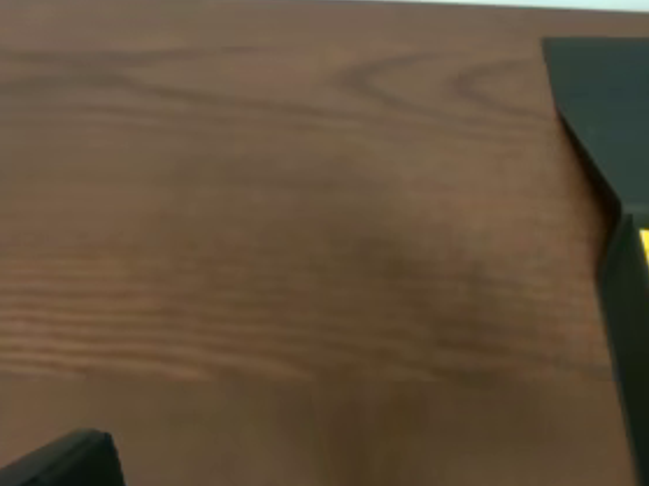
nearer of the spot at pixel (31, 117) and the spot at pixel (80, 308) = the spot at pixel (80, 308)
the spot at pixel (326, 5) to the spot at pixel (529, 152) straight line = 22.8 cm
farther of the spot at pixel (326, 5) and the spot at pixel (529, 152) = the spot at pixel (326, 5)
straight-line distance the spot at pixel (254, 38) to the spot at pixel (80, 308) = 26.2 cm
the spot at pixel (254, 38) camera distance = 63.3 cm
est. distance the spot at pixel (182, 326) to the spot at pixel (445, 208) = 18.8 cm
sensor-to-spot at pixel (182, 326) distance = 48.9 cm
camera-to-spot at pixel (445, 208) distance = 52.4 cm
